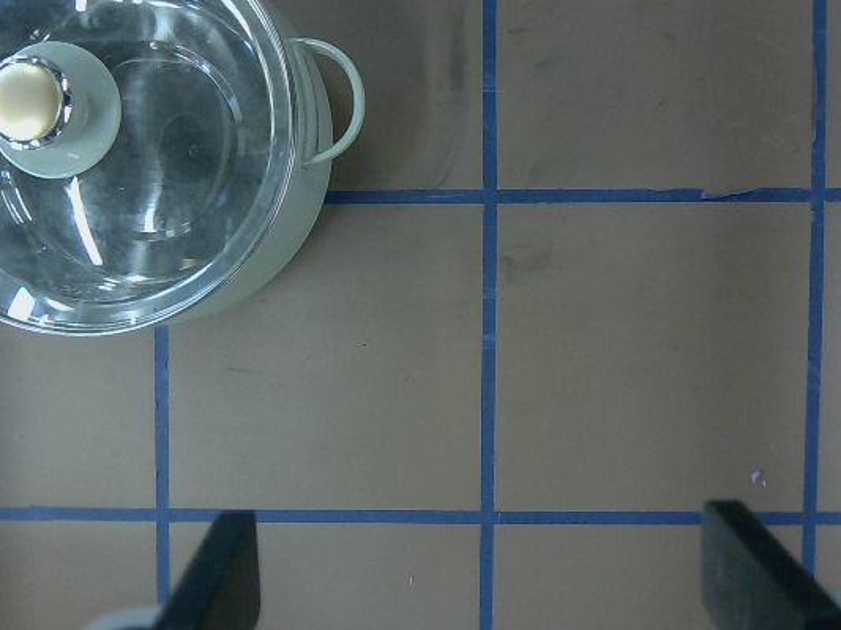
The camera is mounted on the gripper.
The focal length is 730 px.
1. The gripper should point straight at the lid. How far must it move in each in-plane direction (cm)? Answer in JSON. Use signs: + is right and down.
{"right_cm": -17.3, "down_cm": -9.4}
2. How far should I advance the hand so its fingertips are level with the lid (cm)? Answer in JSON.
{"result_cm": 21.9}
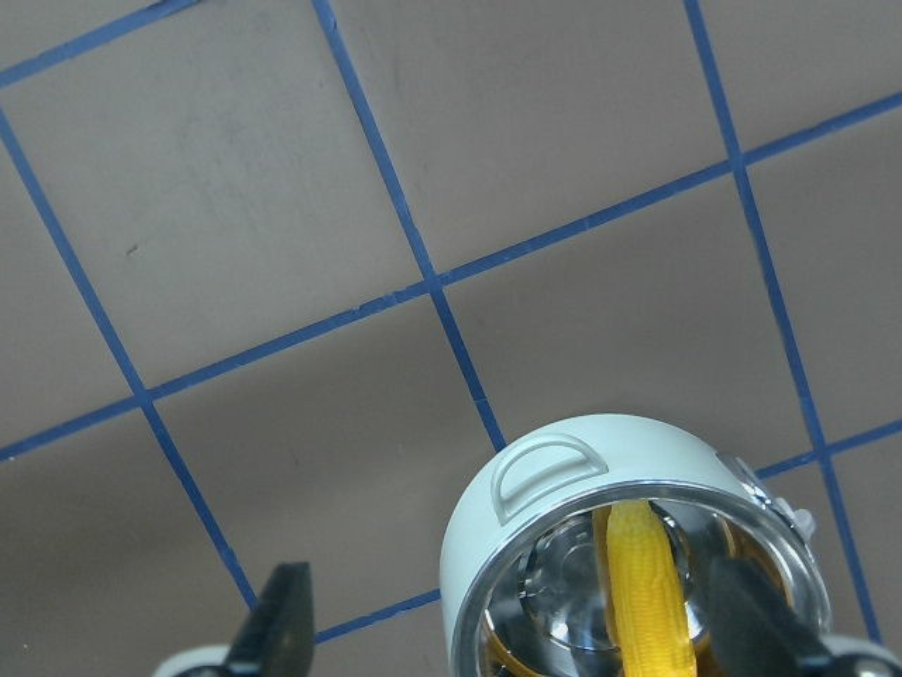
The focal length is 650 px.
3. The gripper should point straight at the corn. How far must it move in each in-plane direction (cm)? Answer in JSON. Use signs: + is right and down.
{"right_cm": 11.9, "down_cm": 15.4}
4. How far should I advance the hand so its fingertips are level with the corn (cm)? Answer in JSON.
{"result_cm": 26.4}
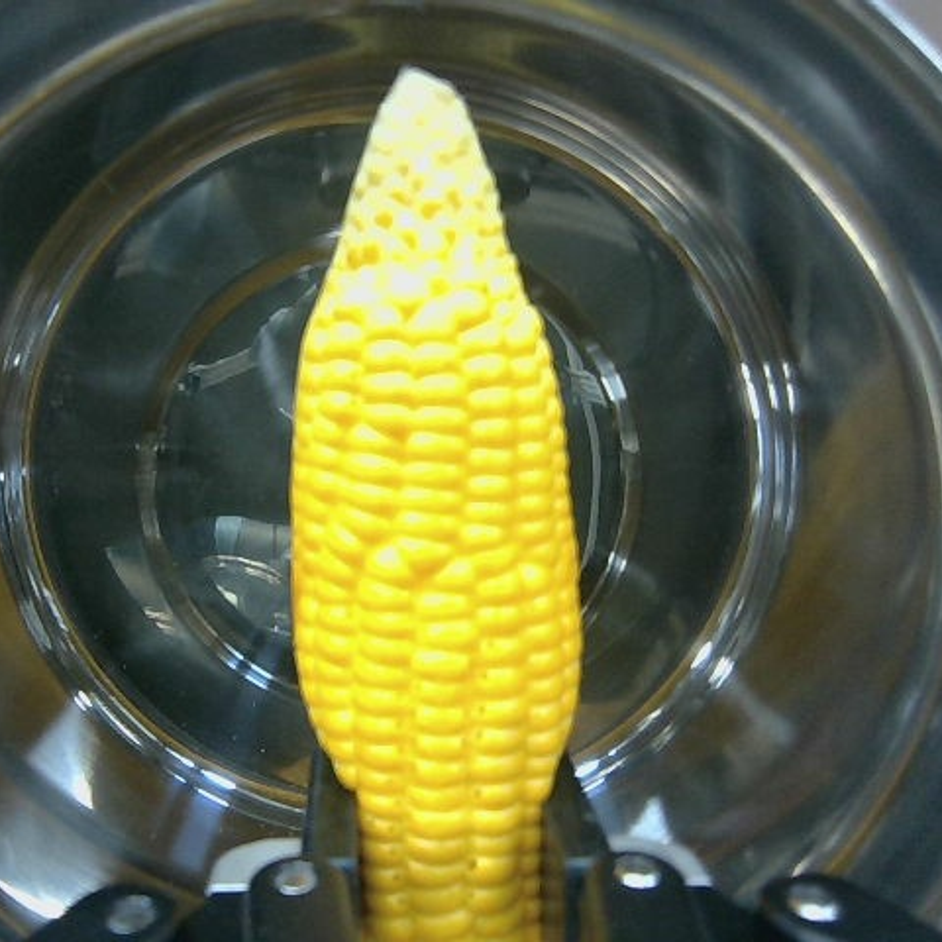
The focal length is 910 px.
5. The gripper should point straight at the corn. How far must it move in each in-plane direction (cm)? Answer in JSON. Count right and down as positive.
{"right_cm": -0.3, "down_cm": -5.4}
